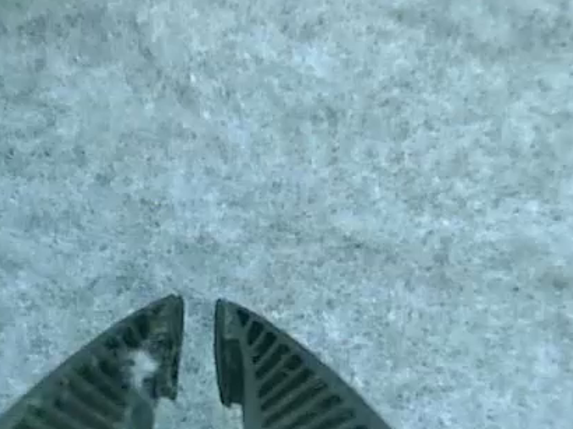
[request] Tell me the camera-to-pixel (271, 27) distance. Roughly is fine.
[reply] 6 inches, roughly.
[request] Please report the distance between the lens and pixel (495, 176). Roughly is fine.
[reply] Somewhere near 6 inches.
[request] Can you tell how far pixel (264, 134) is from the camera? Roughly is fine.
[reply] Around 6 inches.
